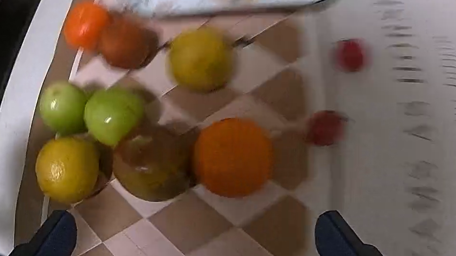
(1) If a box is put right beside the brownish fruit @ (x=151, y=166) on its left-hand side in the picture, is it horizontally closer to the yellow citrus than the brownish fruit @ (x=151, y=166) is?
Solution: Yes
(2) Suppose an object were set at the exact midpoint of the yellow citrus and the brownish fruit @ (x=151, y=166). Would it show up right of the yellow citrus in the image?
Solution: Yes
